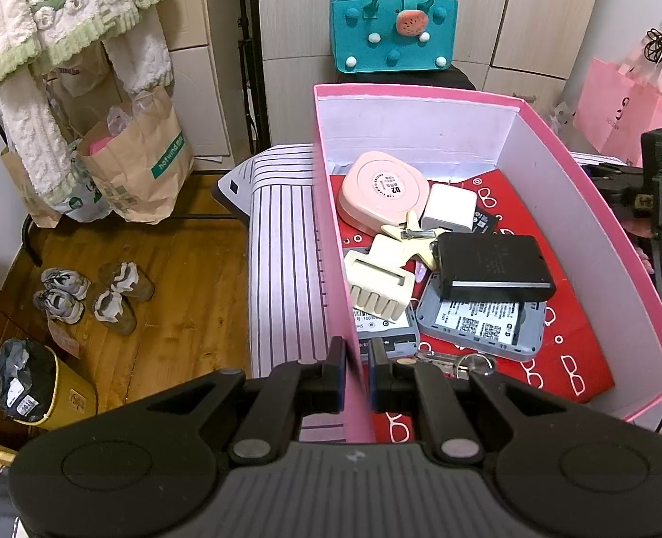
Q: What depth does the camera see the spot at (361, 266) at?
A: about 0.242 meters
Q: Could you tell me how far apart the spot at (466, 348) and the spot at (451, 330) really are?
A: about 0.019 meters
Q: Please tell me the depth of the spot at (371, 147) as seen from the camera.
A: about 0.320 meters
